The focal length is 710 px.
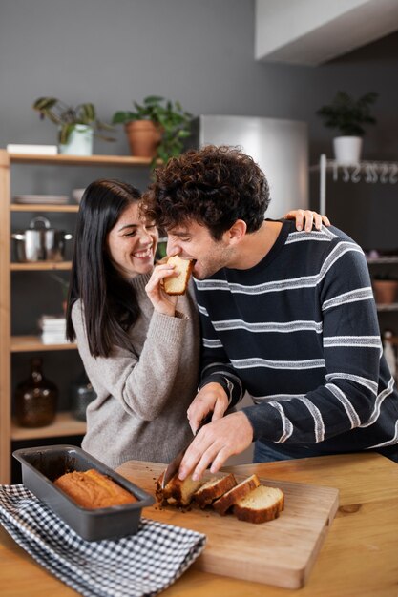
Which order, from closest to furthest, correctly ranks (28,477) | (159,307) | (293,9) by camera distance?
(28,477)
(159,307)
(293,9)

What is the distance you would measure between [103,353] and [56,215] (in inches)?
92.1

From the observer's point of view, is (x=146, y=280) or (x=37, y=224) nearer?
(x=146, y=280)

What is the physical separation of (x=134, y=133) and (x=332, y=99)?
1.53 m

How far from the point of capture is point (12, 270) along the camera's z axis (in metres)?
4.01

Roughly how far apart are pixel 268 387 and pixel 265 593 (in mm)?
730

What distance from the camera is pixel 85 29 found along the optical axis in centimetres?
411

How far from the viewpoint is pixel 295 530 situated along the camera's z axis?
1.28 m

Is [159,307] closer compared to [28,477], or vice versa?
[28,477]

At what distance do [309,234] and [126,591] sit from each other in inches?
38.8

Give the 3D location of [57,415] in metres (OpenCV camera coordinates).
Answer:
(-0.80, 0.66, 4.05)

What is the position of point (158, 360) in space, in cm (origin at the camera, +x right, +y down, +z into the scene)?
(-10, 16, 181)

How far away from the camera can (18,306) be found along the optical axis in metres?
4.09

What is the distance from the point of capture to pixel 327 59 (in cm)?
454

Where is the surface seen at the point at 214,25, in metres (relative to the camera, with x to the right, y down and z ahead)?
(0.09, -1.68, 4.38)

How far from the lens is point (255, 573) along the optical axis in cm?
117

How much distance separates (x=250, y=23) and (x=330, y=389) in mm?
3495

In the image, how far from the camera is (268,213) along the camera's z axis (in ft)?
13.3

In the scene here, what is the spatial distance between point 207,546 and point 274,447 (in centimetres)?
70

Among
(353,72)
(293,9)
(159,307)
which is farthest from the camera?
(353,72)

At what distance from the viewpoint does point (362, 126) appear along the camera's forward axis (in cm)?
478

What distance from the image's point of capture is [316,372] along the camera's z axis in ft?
5.69

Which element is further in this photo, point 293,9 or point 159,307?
point 293,9
